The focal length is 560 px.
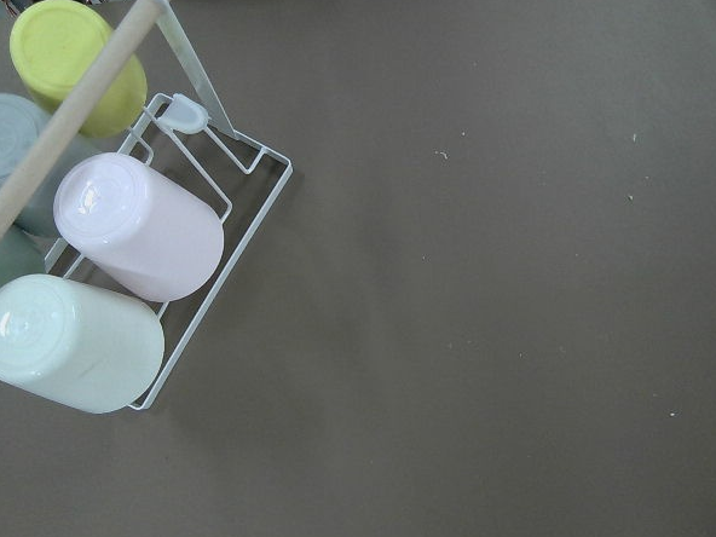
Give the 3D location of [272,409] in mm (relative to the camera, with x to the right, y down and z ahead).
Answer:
(-65, 108, 430)

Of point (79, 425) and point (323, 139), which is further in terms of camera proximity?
point (323, 139)

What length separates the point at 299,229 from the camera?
0.463m

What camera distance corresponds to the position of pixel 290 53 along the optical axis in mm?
500

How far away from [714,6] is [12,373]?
620mm

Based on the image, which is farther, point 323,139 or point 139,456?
point 323,139

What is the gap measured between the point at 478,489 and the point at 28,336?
1.035 ft

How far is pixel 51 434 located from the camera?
426 millimetres

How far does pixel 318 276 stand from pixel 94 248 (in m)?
0.188

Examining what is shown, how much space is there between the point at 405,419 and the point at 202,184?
0.252m

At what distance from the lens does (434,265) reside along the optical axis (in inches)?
17.93

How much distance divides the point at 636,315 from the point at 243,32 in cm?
41.2

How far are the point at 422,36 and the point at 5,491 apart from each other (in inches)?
19.63

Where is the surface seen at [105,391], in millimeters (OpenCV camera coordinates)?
(-146, 71, 326)

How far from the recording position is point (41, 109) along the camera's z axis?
32.3cm

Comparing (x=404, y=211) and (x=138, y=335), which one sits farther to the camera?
(x=404, y=211)

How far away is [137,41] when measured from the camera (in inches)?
12.42

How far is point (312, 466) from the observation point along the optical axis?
16.54 inches

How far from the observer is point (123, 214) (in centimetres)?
29.8

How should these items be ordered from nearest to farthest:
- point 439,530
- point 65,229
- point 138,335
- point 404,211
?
point 65,229 → point 138,335 → point 439,530 → point 404,211

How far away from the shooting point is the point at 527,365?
0.436 m

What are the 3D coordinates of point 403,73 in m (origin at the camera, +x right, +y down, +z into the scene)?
(0.040, -0.171, 0.495)

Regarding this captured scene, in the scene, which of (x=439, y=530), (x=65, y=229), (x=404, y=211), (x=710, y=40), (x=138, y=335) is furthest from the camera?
(x=710, y=40)
